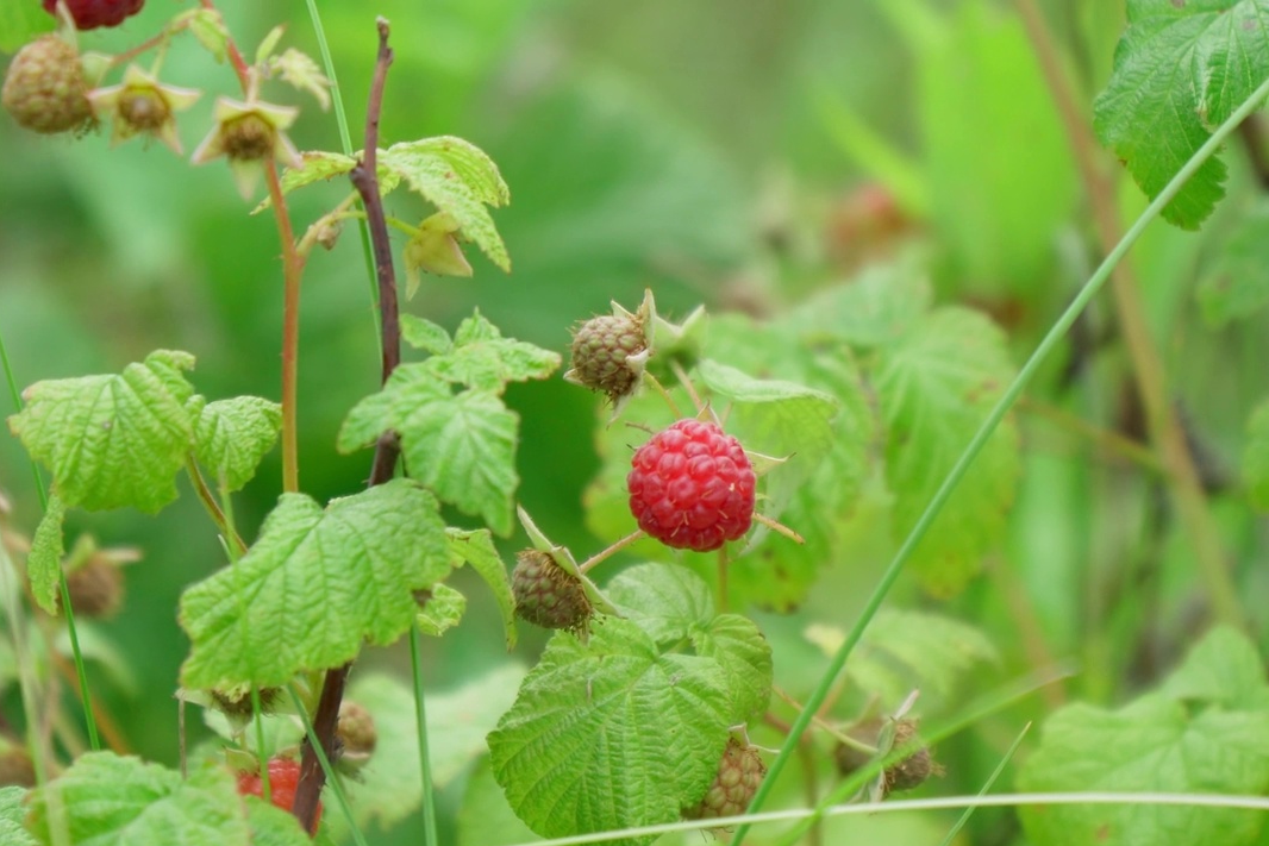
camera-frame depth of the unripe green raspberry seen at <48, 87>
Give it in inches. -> 10.6in
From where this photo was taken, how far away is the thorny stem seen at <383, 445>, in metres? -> 0.264m
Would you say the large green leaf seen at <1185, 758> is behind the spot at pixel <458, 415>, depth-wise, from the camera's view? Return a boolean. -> true
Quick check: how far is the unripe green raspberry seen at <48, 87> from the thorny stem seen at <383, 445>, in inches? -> 2.5in
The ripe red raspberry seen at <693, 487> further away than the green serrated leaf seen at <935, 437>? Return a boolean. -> false
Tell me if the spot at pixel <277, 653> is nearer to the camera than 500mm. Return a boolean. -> true
